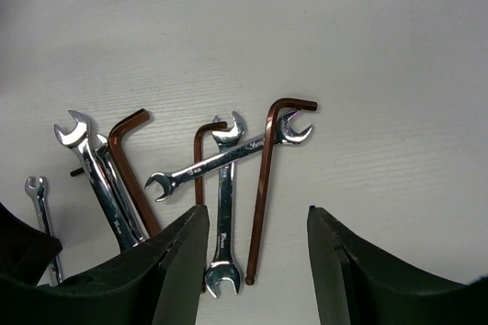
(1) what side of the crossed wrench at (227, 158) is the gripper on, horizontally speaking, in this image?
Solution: right
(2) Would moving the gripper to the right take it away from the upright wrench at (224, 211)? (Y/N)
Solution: Y.
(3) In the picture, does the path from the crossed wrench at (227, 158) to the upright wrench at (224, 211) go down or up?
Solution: down
